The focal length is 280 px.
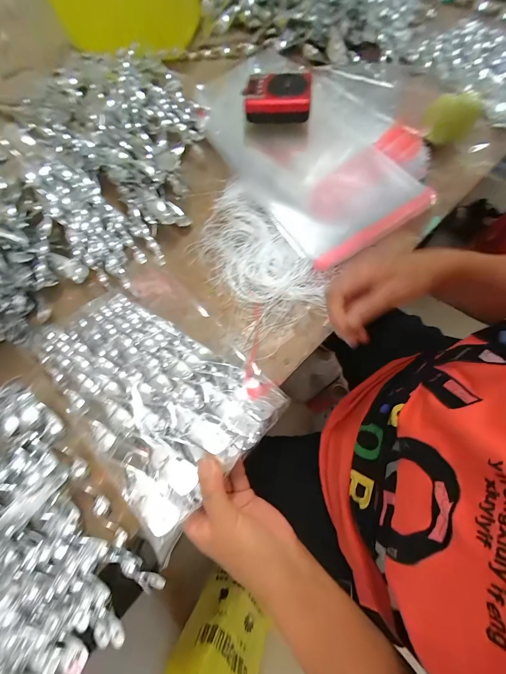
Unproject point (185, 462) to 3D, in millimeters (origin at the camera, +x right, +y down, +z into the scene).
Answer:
(-63, 119, 262)

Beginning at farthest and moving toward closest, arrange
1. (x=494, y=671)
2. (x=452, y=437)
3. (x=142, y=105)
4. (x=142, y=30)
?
1. (x=142, y=30)
2. (x=142, y=105)
3. (x=452, y=437)
4. (x=494, y=671)

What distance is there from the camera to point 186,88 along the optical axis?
54.4 cm

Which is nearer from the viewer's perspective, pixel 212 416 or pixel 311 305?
pixel 212 416

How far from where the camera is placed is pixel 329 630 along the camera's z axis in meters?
0.206

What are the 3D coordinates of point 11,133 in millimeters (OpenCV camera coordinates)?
(-384, -323, 442)

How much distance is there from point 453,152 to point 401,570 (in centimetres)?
62.7

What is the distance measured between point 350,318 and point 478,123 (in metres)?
0.516

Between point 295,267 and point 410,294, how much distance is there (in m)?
0.182

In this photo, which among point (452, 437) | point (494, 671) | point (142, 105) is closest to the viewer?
point (494, 671)

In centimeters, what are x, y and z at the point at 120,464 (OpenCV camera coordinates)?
(-12.6, 12.2, 26.5)

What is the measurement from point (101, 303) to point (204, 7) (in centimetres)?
72.7

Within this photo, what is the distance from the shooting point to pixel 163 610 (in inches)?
28.02

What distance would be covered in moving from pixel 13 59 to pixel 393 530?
111.2 centimetres

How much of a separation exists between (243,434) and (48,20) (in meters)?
0.931

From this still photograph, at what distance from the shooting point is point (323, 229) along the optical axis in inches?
17.91

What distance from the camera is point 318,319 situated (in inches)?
15.41

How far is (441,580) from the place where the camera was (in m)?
0.190

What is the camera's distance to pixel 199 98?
555 millimetres

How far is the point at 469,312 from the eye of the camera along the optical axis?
1.124 ft

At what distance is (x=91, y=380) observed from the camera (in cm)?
30.8

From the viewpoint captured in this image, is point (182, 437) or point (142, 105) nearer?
point (182, 437)

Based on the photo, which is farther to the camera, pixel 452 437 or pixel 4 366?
pixel 4 366
